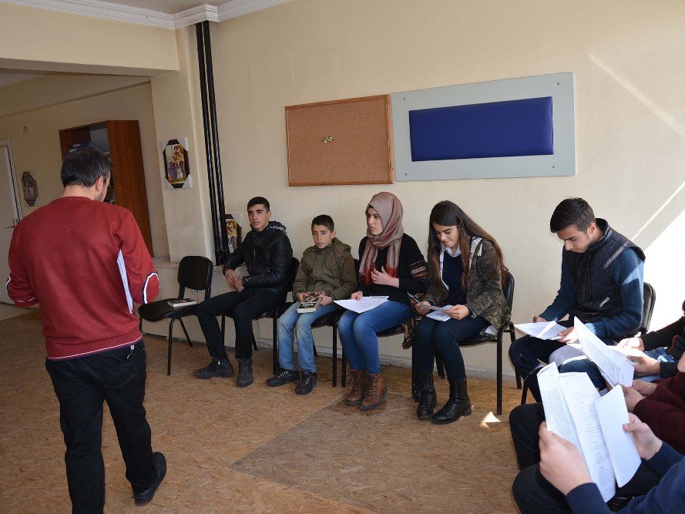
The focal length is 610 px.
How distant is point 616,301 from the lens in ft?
9.62

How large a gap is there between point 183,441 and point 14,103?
5.49 m

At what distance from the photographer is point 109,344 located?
2.47 metres

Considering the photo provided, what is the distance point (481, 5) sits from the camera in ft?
12.1

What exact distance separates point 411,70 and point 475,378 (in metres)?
2.11

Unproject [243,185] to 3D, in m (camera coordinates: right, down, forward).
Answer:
(-0.83, -0.60, 5.08)

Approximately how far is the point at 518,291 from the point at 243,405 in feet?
6.27

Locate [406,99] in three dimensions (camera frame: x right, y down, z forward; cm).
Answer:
(43, -106, 408)

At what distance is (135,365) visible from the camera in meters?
2.58

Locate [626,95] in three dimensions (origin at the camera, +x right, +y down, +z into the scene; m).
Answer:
(1.55, -0.88, 3.32)

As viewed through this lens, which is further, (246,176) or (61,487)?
(246,176)

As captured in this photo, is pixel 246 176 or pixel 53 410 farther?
pixel 246 176

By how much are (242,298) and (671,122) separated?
302 cm

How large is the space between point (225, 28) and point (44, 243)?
3.17 metres

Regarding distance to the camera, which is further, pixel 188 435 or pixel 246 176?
pixel 246 176

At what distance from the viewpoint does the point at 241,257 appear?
482 centimetres

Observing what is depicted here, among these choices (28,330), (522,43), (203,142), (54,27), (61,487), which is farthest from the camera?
(28,330)

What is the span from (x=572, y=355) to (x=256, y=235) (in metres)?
2.57

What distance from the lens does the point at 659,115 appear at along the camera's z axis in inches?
128

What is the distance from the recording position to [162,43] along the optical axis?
503cm

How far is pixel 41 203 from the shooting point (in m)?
7.29

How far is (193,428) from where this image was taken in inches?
142

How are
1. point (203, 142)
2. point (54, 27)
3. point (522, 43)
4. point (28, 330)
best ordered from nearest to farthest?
point (522, 43), point (54, 27), point (203, 142), point (28, 330)
